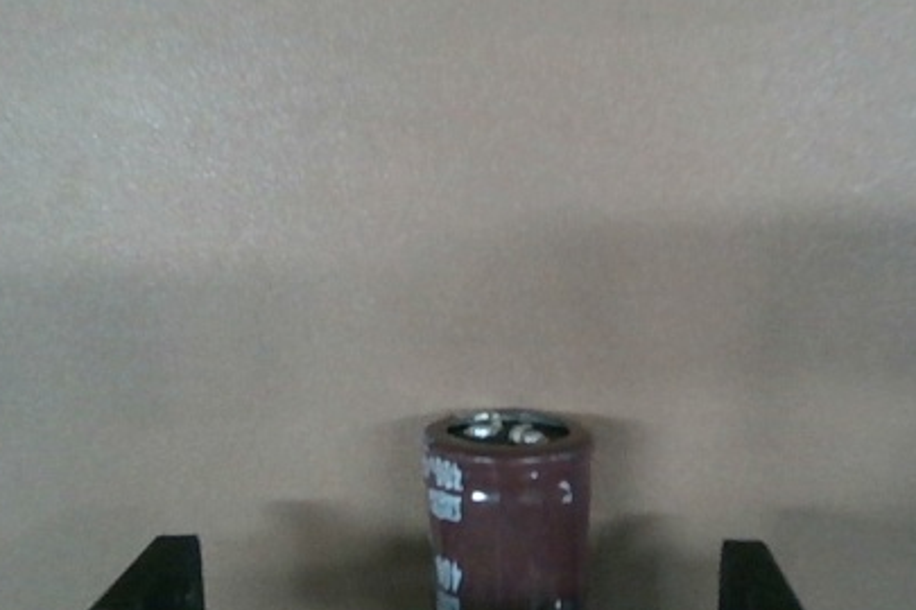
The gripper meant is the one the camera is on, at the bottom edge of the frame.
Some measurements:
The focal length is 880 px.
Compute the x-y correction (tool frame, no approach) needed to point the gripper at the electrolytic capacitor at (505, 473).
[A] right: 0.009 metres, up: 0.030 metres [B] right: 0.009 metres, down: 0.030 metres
A

